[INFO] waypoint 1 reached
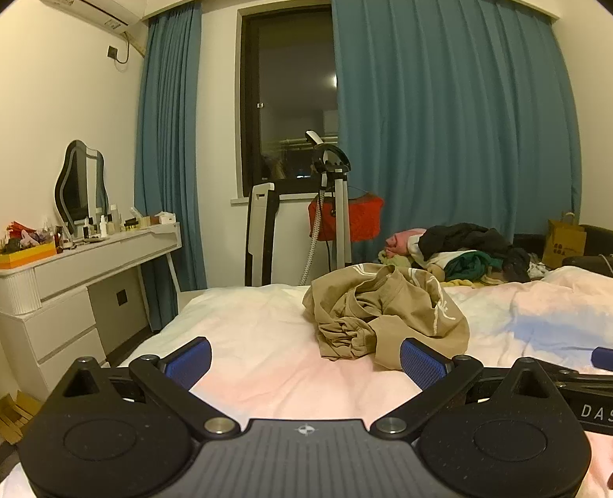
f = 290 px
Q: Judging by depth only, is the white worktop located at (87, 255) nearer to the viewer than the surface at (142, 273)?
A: Yes.
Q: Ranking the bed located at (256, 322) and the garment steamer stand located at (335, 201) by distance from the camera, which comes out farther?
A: The garment steamer stand sits farther back.
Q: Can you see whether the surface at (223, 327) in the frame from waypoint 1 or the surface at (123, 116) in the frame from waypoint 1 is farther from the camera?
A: The surface at (123, 116) in the frame from waypoint 1 is the more distant one.
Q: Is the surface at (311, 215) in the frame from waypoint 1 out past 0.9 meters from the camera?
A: Yes.
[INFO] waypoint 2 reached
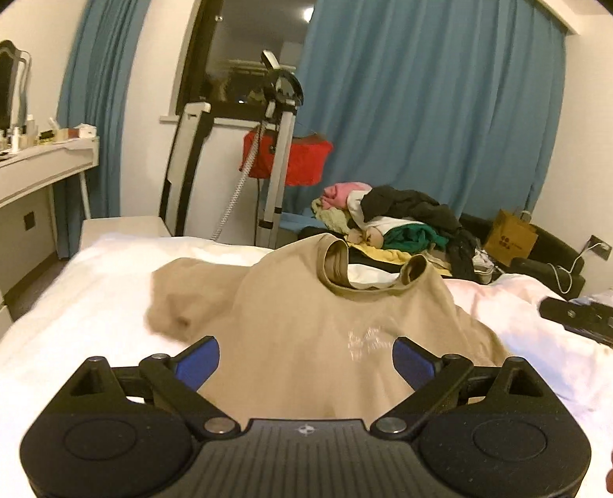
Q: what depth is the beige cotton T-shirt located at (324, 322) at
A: Depth: 0.33 meters.
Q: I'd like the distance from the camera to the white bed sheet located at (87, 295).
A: Looks like 0.30 meters.
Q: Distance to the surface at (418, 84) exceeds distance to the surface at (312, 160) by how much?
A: The gap is 0.23 meters.
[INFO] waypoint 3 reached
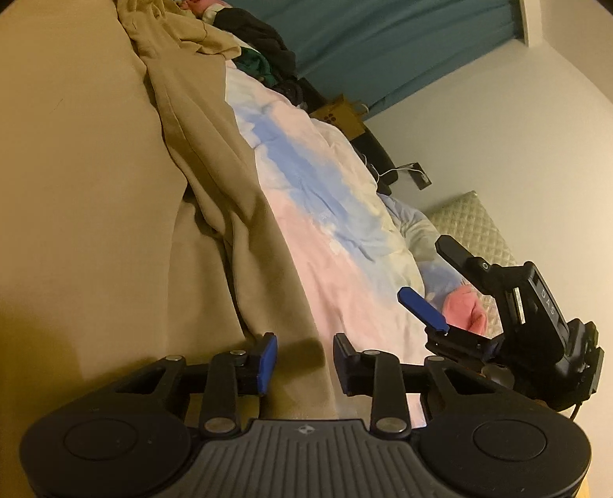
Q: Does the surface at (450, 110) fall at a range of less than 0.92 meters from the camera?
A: No.
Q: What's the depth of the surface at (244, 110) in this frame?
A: Around 0.40 meters.
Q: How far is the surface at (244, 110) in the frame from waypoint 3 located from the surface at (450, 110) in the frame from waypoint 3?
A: That's roughly 1.84 meters.
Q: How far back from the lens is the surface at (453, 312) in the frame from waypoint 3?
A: Around 0.85 meters.
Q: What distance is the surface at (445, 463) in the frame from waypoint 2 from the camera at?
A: The camera is 0.04 meters from the surface at (445, 463) in the frame from waypoint 2.
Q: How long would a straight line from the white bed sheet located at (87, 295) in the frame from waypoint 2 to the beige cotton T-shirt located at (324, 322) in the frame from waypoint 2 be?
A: About 0.31 meters apart.
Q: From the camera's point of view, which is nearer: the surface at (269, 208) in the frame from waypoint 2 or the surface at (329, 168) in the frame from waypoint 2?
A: The surface at (269, 208) in the frame from waypoint 2 sits closer.
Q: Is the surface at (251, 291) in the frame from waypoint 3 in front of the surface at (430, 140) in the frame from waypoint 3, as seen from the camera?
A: Yes.
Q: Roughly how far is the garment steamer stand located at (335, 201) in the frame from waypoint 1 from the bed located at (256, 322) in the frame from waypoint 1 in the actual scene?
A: That's roughly 0.74 meters.
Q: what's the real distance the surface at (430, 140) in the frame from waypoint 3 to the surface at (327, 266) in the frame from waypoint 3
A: They're about 1.75 meters apart.
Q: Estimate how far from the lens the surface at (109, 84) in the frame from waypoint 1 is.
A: I'd say 1.41 meters.
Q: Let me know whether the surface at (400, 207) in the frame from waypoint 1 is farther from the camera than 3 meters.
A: No.
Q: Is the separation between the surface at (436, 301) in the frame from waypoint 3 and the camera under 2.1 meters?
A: Yes.
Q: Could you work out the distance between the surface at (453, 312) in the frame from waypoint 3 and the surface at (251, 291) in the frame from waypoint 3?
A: I'd say 0.87 meters.
